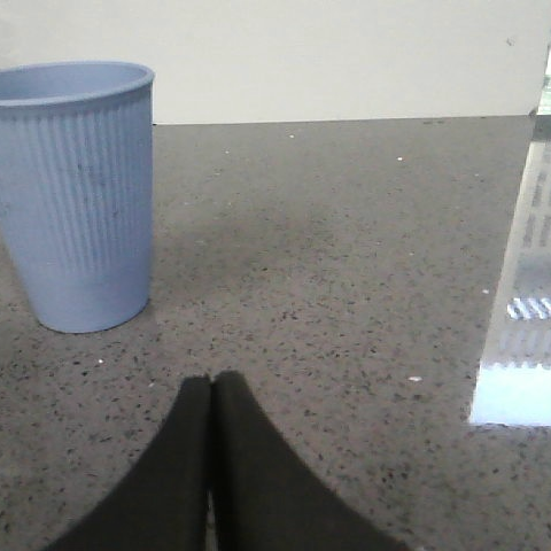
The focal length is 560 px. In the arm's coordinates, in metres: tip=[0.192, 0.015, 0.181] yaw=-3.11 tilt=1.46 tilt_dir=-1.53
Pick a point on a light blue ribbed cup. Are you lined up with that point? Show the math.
Light blue ribbed cup: pixel (64, 195)
Spot straight below the gripper: below the image
Gap right in the image ≈ -0.056 m
Gap up in the image ≈ 0.115 m
Image right, in the arm's axes = (cos(yaw), sin(yaw)) = (cos(-3.11), sin(-3.11)) = (-1.000, -0.032)
Image up, in the arm's axes = (-sin(yaw), cos(yaw)) = (0.032, -1.000)
Move = gap right × image right + gap up × image up = -0.056 × (-1.000, -0.032) + 0.115 × (0.032, -1.000) = (0.060, -0.113) m
Target = tip + move = (0.192, 0.015) + (0.060, -0.113) = (0.252, -0.098) m
Length of the move = √(0.060² + (-0.113)²) = 0.128 m
Lined up (within 0.02 m)? 0.128 ≥ 0.02, so no
